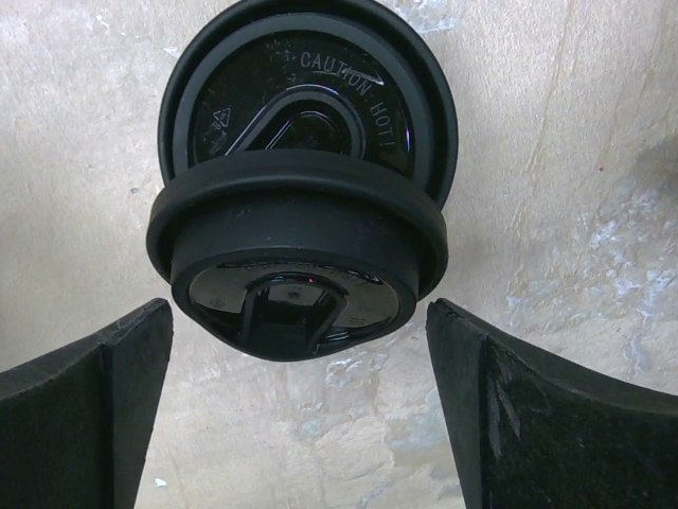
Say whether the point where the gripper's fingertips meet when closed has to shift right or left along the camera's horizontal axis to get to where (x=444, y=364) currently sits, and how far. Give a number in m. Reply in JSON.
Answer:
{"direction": "right", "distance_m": 0.043}

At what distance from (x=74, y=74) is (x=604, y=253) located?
20.3cm

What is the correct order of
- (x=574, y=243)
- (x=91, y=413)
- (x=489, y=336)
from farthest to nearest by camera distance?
(x=574, y=243), (x=489, y=336), (x=91, y=413)

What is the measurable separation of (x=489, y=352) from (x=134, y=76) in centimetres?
14.9

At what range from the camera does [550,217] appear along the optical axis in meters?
0.170

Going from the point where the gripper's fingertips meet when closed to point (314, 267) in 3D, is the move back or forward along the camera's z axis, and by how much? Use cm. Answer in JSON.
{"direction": "back", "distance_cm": 3.3}

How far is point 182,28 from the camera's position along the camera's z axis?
15.6 cm

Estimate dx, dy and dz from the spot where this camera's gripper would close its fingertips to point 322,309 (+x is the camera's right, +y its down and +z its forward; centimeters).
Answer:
(0.8, -0.1, -0.5)

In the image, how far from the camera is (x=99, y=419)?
9.2 cm

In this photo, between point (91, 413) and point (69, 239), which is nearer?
point (91, 413)

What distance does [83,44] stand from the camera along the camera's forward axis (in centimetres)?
15.8

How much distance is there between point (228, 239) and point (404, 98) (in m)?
0.058

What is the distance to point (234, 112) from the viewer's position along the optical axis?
12.4cm

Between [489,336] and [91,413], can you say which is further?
[489,336]

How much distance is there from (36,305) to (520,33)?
0.214m

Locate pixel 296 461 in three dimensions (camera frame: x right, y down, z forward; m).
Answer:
(-0.020, 0.093, 0.204)

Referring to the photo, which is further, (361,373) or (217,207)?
(361,373)

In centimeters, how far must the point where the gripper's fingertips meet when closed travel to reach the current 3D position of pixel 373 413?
7.3

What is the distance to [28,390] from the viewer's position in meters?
0.072

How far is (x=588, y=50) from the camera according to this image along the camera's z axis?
15.5cm

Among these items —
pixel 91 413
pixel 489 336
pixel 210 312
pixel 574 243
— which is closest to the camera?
pixel 91 413

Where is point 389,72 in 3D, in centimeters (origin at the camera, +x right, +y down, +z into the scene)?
(1.3, -4.6, 11.9)

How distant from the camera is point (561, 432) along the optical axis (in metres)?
0.075

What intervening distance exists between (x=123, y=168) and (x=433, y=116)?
0.377 feet

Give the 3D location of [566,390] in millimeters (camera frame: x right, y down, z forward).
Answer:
(37, 22, 78)

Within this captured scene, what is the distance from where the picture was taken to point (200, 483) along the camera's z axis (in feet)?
0.688

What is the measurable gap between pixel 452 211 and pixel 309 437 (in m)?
0.114
